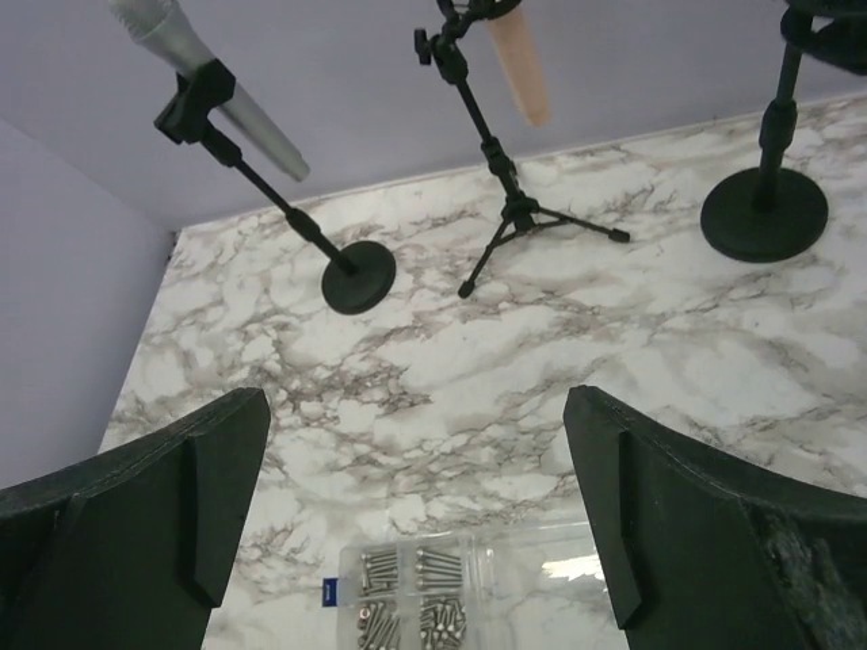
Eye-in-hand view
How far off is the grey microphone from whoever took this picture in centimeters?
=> The grey microphone sits about 42.8 cm away.
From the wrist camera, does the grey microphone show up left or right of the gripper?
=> Going by the photo, left.
